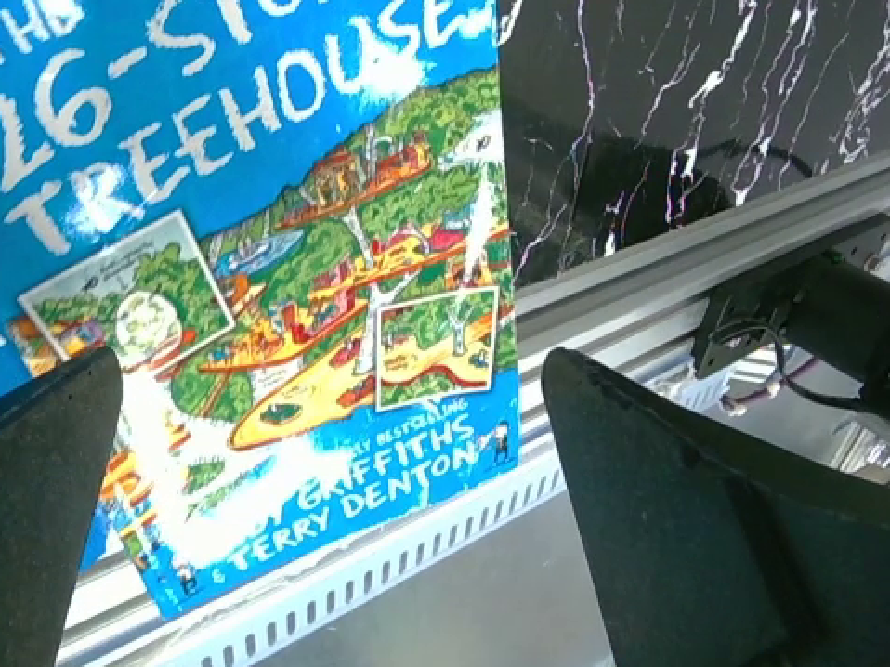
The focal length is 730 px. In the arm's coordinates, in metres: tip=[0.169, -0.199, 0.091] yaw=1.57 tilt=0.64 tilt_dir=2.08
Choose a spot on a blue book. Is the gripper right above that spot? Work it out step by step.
Blue book: pixel (192, 103)
Spot straight below the gripper: (255, 271)
Error right in the picture ≈ -0.012 m
Error up in the picture ≈ 0.045 m
Picture right, in the arm's axes = (cos(yaw), sin(yaw)) = (cos(1.57), sin(1.57)) = (0.001, 1.000)
Picture up, in the arm's axes = (-sin(yaw), cos(yaw)) = (-1.000, 0.001)
Move = error right × picture right + error up × picture up = -0.012 × (0.001, 1.000) + 0.045 × (-1.000, 0.001) = (-0.045, -0.012) m
New position = tip + move = (0.169, -0.199) + (-0.045, -0.012) = (0.124, -0.211) m
Length of the move = √((-0.045)² + (-0.012)²) = 0.047 m
Lined up (within 0.02 m)? 0.047 ≥ 0.02, so no
